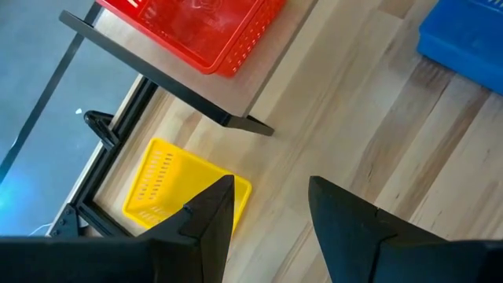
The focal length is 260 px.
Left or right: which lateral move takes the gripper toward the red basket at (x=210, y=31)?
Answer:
Left
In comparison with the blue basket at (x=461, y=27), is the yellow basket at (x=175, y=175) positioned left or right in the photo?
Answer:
Left
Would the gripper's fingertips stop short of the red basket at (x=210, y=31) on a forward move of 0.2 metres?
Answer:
No
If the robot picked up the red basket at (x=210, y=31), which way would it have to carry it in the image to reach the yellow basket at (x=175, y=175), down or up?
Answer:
Down
